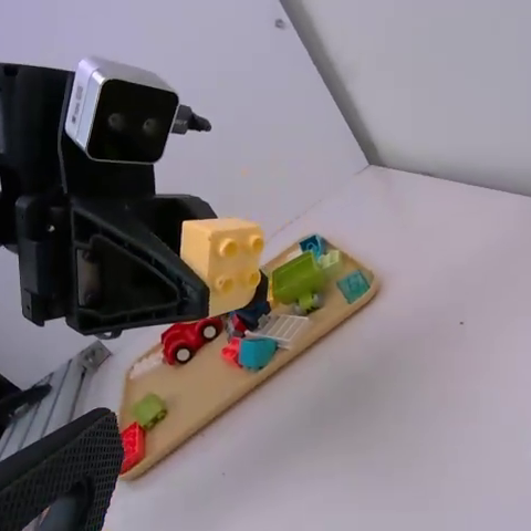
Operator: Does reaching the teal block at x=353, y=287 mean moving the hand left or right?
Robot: right
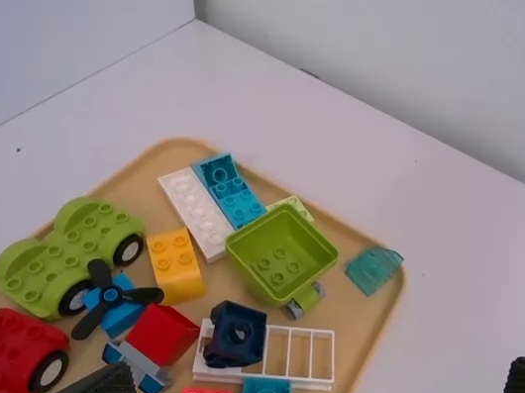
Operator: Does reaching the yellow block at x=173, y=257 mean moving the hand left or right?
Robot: left
